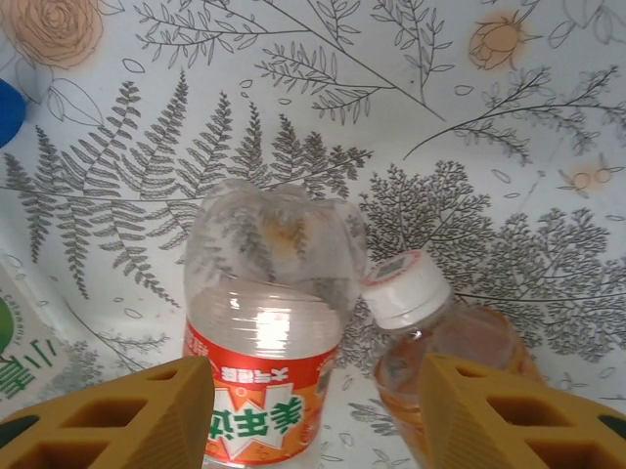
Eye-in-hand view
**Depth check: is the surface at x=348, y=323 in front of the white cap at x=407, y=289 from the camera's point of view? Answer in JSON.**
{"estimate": false}

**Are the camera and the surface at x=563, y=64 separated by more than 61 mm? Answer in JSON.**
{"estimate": true}

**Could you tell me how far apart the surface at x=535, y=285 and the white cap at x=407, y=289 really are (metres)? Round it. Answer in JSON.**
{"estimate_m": 0.08}

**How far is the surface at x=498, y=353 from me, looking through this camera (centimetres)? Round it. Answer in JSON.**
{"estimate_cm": 13}

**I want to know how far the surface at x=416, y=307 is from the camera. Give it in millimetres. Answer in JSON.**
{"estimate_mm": 133}

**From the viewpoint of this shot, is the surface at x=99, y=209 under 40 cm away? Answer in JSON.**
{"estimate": true}

